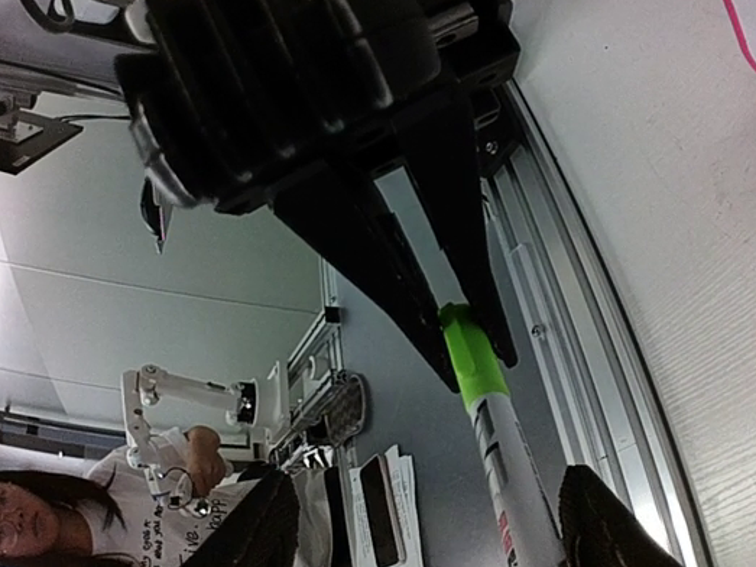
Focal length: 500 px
**Question:** Looking at the picture, what's the actual width of the green cap near (479, 375)?
**Answer:** I'd put it at 0.01 metres.

